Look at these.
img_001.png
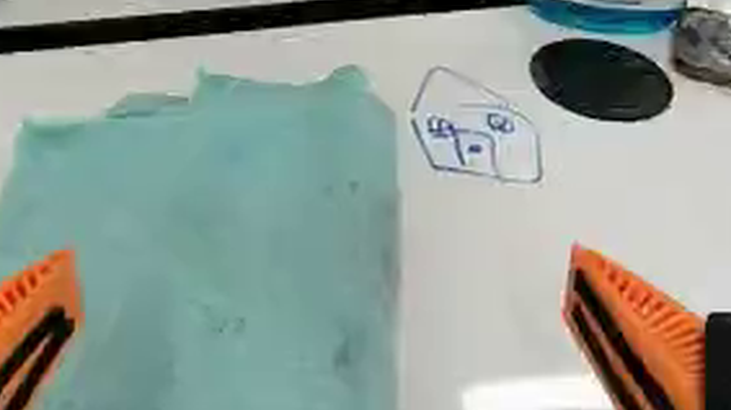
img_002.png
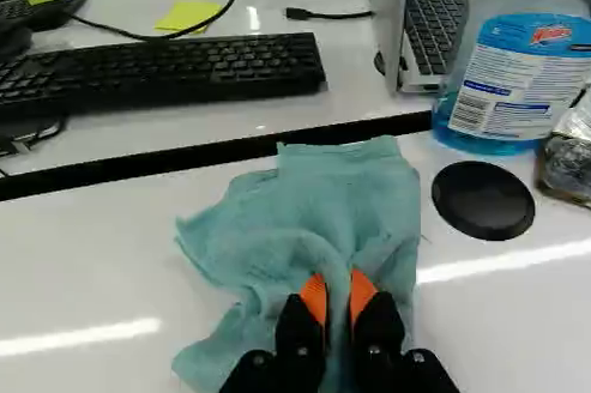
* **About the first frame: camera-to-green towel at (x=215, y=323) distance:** 10.4 inches
